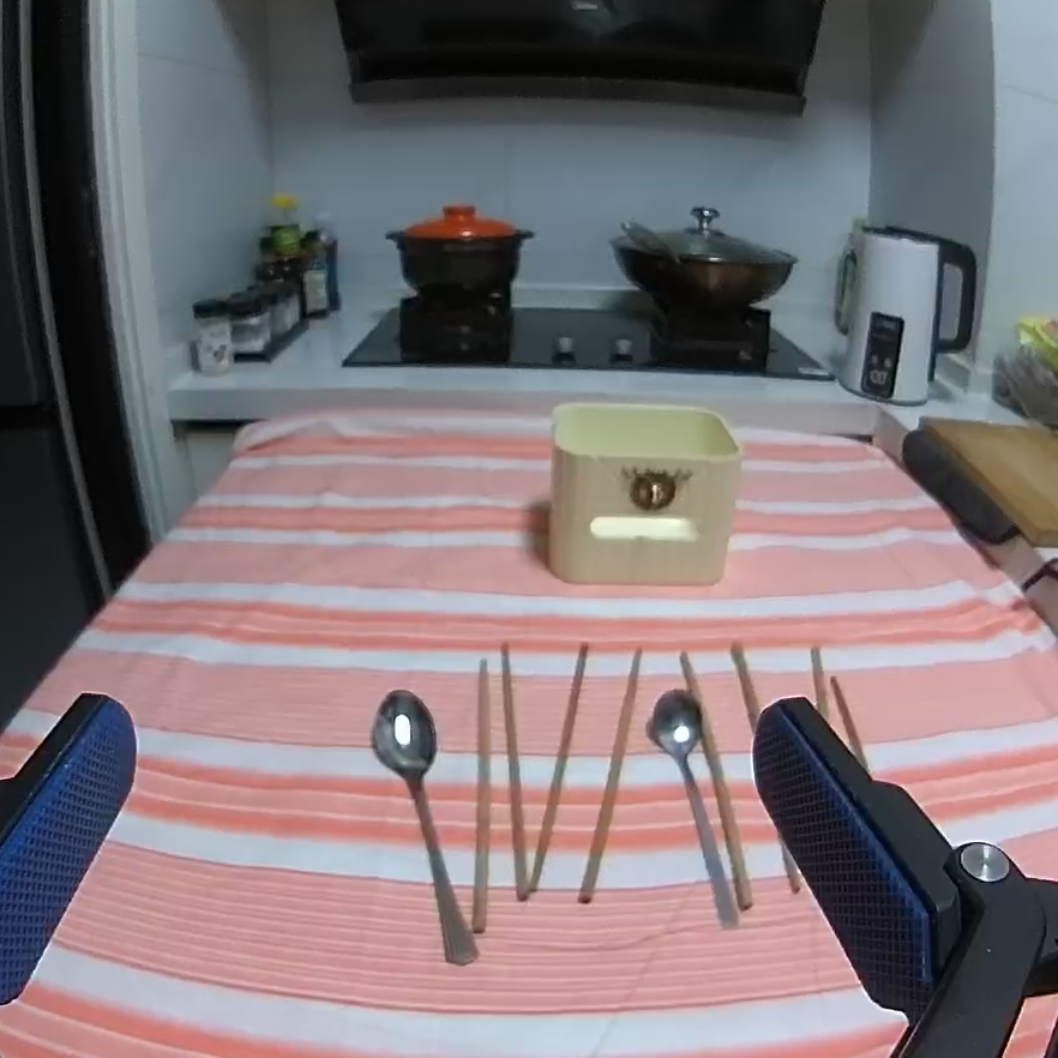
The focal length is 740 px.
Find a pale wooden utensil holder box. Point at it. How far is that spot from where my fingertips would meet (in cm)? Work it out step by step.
Where the fingertips would meet: at (438, 684), depth ≈ 13.1 cm
Pale wooden utensil holder box: at (642, 480), depth ≈ 59.1 cm
Ahead = object depth − fingertip depth = 59.1 − 13.1 = 46.0 cm
Right of the fingertips ≈ 16.6 cm
Down from the fingertips ≈ -4.3 cm
Distance = √(ahead² + right² + down²) = √(46.0² + 16.6² + (-4.3)²) = 49.1 cm
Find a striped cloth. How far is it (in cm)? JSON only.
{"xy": [242, 1032], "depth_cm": 27.4}
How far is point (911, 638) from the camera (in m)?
0.525
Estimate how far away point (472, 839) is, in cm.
39.4
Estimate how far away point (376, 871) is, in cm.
37.3
